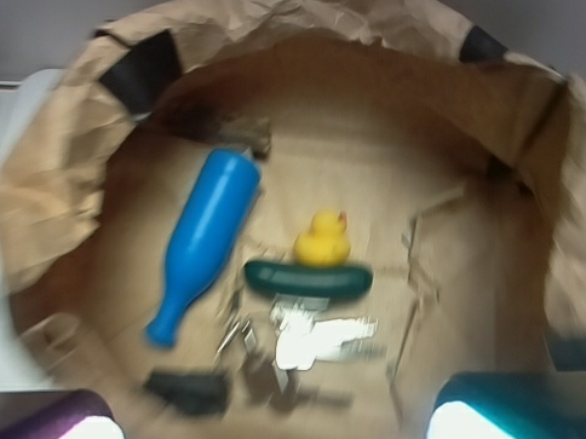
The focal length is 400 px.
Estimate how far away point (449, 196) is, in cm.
22.8
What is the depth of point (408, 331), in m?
0.231
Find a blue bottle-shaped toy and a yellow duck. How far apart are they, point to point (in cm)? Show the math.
Blue bottle-shaped toy: pixel (199, 241), depth ~ 21.3 cm
Yellow duck: pixel (322, 238), depth ~ 22.3 cm
Difference across the image ~ 6.7 cm
Depth difference = 22.3 - 21.3 = 1.0 cm
Total distance = sqrt(difference across the image**2 + depth difference**2) = sqrt(6.7**2 + 1.0**2) = 6.8 cm
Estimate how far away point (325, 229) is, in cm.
22.4
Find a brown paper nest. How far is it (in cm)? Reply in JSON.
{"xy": [47, 183], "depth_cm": 15.4}
